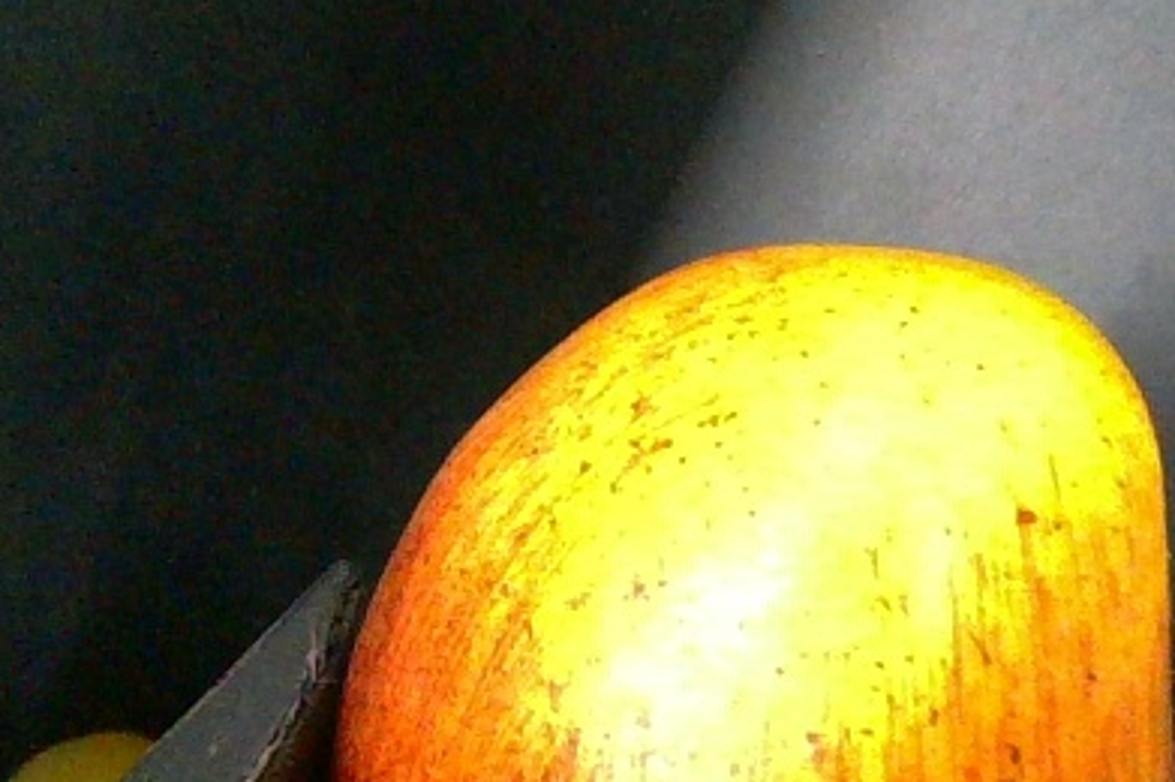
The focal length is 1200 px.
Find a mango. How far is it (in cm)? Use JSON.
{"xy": [767, 636], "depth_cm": 6.8}
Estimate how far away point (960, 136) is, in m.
0.225
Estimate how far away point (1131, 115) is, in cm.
21.5
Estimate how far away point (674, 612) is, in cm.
6.9
